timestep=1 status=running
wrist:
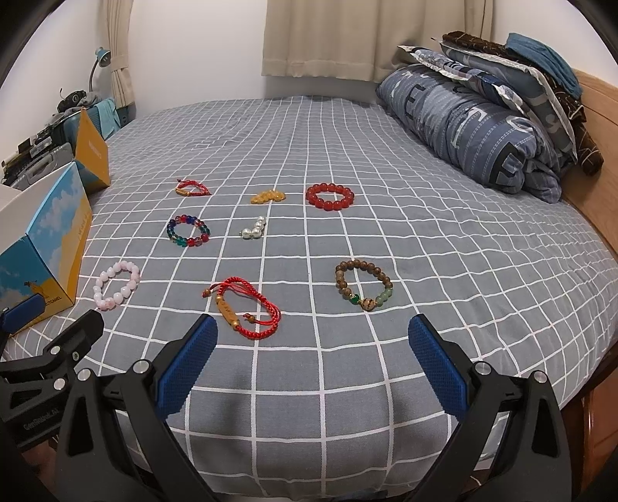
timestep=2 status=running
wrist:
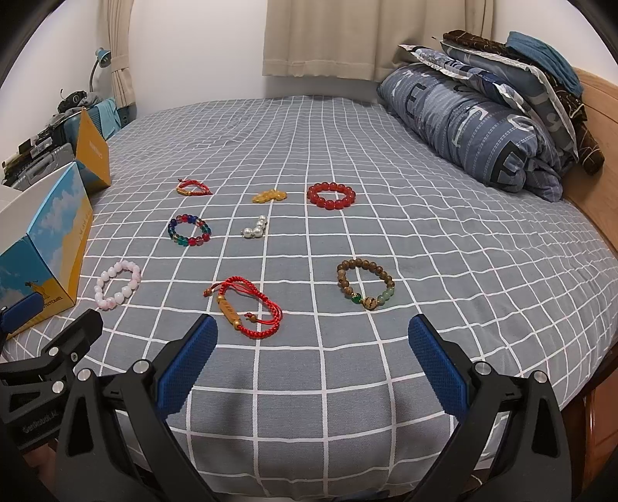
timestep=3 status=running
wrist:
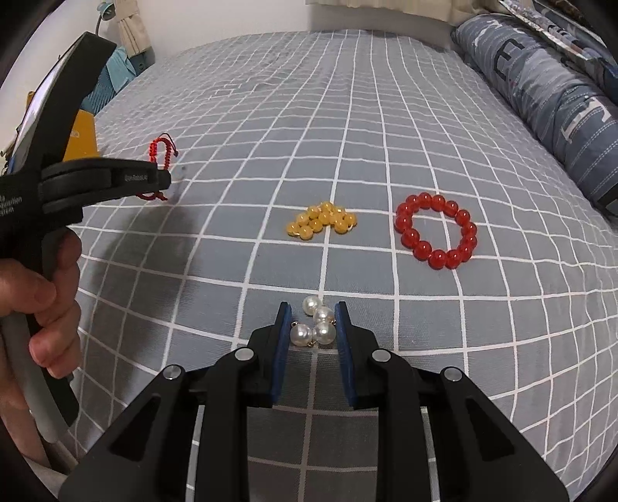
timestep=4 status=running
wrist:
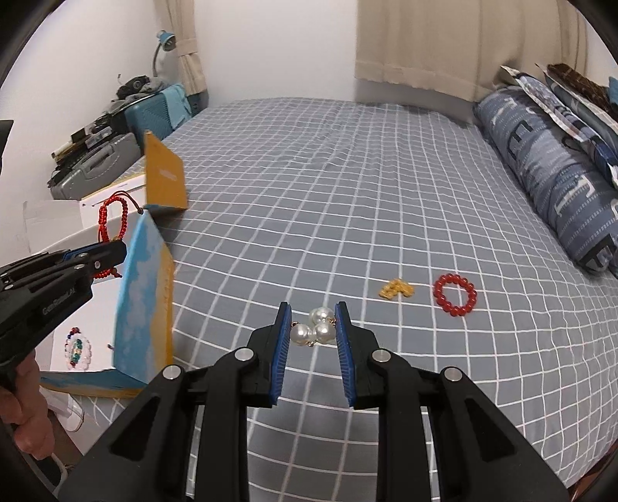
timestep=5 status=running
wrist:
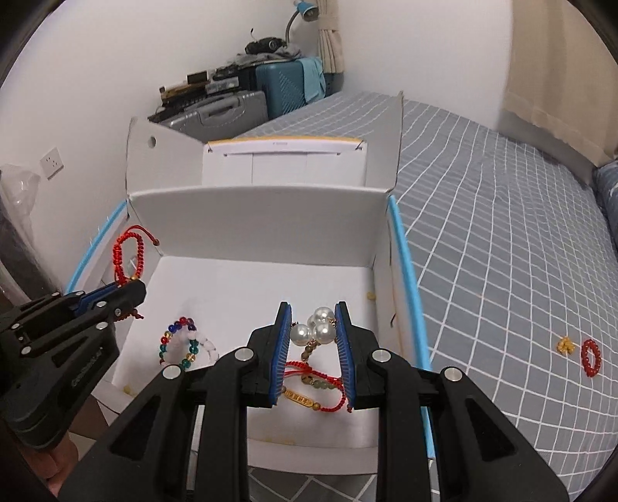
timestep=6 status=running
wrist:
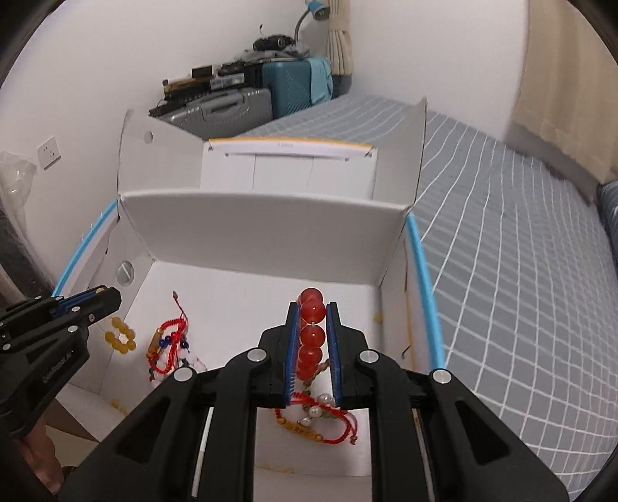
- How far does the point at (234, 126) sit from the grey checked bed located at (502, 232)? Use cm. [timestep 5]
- roughly 88.9 cm
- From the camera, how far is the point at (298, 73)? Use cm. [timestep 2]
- roughly 87.5 cm
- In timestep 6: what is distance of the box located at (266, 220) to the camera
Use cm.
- roughly 22.4 cm
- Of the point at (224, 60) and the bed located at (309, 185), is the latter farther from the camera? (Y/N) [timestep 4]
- N
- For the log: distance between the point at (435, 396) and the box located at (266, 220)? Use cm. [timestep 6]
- roughly 20.2 cm
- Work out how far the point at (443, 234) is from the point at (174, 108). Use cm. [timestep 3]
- roughly 55.2 cm
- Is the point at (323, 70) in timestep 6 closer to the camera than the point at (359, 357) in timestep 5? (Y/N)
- N
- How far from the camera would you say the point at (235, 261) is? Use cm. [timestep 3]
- roughly 16.2 cm
